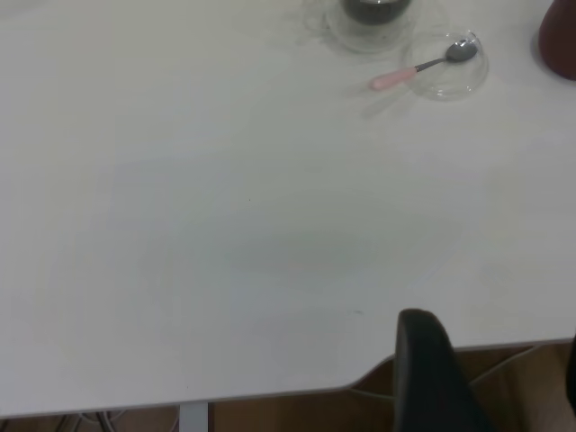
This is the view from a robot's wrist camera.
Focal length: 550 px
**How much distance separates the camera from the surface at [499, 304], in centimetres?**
~47.1 cm

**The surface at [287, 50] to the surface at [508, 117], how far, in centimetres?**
~23.8 cm

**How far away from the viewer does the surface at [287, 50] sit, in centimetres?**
~59.5 cm

